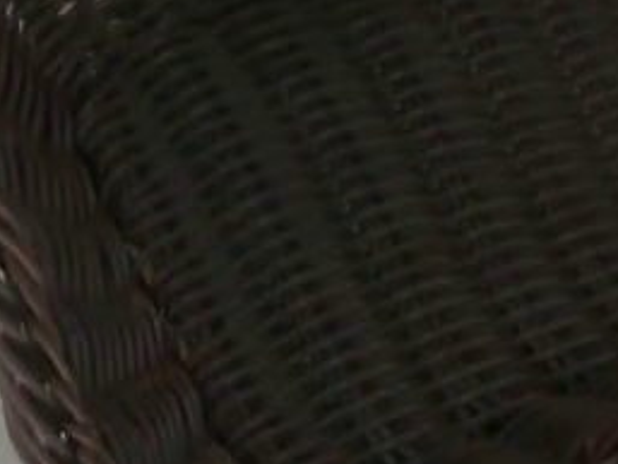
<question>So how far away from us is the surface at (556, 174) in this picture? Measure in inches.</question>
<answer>14.2 inches</answer>
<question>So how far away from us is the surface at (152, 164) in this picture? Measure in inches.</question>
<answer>13.9 inches</answer>
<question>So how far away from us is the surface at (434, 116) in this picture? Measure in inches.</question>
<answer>14.4 inches</answer>
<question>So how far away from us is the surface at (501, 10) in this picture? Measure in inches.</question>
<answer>14.9 inches</answer>
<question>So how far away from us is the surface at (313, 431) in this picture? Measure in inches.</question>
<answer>13.0 inches</answer>
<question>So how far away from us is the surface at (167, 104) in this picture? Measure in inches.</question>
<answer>14.2 inches</answer>
